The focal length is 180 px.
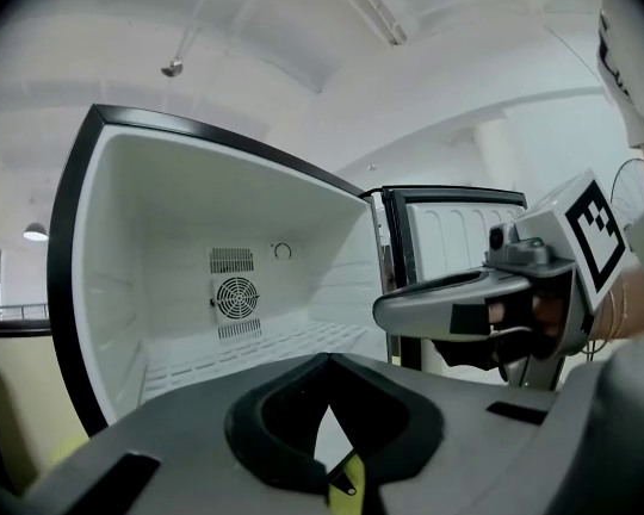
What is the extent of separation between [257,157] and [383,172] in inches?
122.18

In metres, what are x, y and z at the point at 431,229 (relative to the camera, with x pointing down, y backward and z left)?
(-0.053, -0.300, -0.201)

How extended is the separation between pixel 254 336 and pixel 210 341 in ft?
0.291

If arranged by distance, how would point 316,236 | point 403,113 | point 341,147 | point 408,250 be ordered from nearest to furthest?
point 408,250
point 316,236
point 403,113
point 341,147

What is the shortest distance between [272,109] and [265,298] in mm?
2966

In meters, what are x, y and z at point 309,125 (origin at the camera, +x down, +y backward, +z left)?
(-1.691, -2.024, 0.171)

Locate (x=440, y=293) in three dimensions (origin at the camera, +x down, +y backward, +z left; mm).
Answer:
(23, -101, -76)

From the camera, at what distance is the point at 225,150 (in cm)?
14.7

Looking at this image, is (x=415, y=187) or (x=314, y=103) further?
(x=314, y=103)

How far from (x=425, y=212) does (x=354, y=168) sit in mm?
1667

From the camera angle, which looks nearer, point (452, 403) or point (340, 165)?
point (452, 403)

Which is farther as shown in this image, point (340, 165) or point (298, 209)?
point (340, 165)

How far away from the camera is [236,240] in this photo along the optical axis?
0.348m

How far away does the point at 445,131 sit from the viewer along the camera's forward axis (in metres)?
1.144

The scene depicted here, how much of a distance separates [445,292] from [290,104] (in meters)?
3.077

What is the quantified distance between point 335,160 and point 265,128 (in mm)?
1704

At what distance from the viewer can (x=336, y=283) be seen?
379mm

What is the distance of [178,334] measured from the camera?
0.799ft

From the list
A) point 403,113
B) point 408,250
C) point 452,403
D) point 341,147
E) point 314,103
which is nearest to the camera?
point 452,403

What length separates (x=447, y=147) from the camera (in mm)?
2165

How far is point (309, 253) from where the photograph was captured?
435mm

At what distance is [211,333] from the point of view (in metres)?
0.284

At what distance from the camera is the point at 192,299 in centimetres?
27.3
